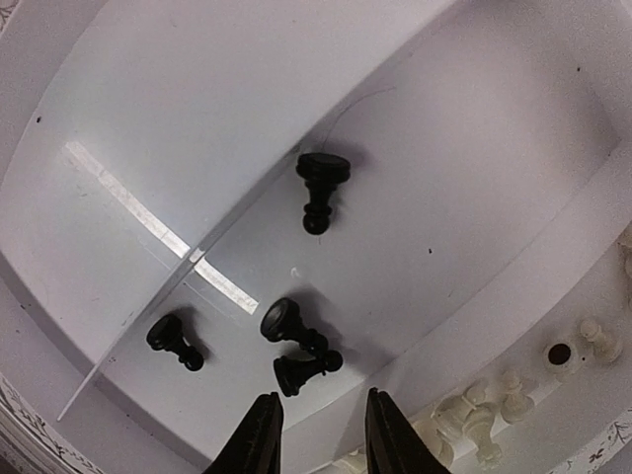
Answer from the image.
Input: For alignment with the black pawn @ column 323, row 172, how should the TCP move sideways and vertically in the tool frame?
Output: 0 mm right / 64 mm up.
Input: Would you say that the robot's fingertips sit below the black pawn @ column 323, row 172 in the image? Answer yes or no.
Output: Yes.
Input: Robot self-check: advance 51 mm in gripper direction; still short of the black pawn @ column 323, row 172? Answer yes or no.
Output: No.
